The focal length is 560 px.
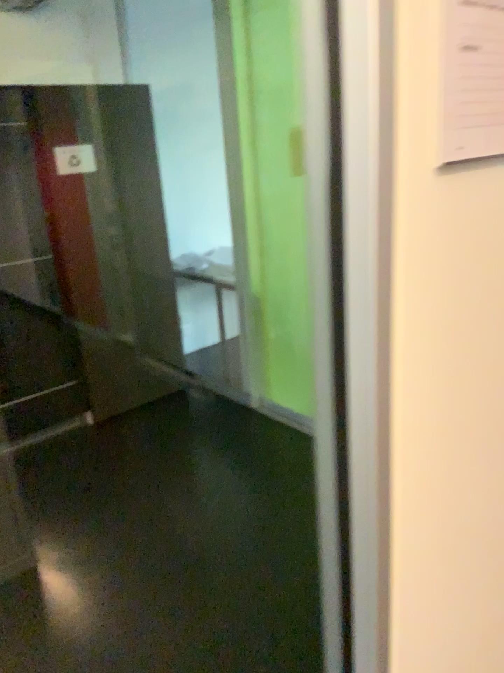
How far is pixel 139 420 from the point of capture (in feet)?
11.2

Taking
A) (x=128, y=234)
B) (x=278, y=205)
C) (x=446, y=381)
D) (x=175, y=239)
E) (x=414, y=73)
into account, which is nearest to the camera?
(x=414, y=73)

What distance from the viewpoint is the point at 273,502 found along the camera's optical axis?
2.56 m

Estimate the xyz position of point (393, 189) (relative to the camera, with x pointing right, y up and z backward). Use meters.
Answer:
(0.14, 0.14, -0.55)

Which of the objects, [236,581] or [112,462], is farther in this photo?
[112,462]

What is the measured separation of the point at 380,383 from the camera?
1.97ft

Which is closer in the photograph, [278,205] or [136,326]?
[278,205]

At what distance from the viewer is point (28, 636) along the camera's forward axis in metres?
1.92

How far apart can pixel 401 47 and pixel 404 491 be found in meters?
0.49

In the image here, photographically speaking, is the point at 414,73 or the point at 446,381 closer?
the point at 414,73

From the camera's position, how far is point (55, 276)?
10.1ft

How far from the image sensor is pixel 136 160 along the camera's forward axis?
325cm

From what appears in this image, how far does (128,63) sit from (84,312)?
70.2 inches

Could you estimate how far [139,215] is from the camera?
333cm

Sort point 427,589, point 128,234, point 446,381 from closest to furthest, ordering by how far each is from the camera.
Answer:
point 446,381
point 427,589
point 128,234

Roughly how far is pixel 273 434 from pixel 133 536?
1.03 m

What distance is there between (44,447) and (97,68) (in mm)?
2353

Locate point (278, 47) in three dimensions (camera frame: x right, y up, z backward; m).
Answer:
(0.13, 1.32, -2.65)

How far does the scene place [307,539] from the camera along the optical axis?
230 centimetres

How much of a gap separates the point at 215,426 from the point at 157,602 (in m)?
1.34

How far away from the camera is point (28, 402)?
309cm

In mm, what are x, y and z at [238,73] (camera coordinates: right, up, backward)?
(-61, 1294, -2861)

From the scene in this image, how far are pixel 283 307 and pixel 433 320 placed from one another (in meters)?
2.42
